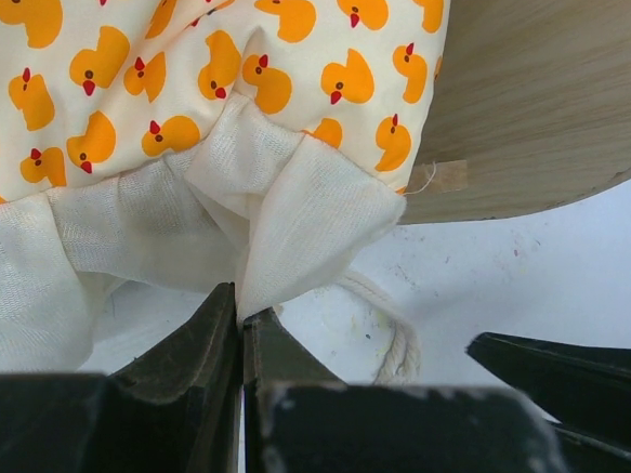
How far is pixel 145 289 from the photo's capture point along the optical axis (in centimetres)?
26.2

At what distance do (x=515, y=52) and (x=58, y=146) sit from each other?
16.5 centimetres

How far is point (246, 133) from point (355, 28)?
4.3 centimetres

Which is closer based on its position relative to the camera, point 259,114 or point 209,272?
point 259,114

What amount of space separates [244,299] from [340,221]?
1.39 inches

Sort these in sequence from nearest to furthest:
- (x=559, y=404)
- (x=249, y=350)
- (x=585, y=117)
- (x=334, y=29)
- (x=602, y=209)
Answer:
(x=249, y=350)
(x=334, y=29)
(x=585, y=117)
(x=559, y=404)
(x=602, y=209)

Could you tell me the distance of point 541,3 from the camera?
173 mm

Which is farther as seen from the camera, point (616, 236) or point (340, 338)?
point (616, 236)

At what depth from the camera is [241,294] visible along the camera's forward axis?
0.128 m

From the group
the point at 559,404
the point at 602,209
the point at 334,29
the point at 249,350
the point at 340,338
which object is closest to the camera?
the point at 249,350

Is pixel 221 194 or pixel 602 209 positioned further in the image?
pixel 602 209

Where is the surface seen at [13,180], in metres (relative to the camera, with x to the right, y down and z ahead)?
(-0.089, -0.017, 0.128)

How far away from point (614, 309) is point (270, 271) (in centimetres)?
42.6

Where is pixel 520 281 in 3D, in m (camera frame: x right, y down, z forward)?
(0.163, 0.037, 0.397)

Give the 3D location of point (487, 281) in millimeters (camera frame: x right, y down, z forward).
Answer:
(132, 35, 382)

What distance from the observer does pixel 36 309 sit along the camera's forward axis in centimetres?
14.6

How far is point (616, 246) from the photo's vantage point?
1.479 feet

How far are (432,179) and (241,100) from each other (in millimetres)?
100

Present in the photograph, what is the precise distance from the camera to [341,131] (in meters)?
0.140

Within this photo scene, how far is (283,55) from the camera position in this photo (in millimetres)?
131

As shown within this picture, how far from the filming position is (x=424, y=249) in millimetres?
355

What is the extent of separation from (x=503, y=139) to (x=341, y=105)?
3.55 inches

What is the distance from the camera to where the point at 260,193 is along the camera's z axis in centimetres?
14.3
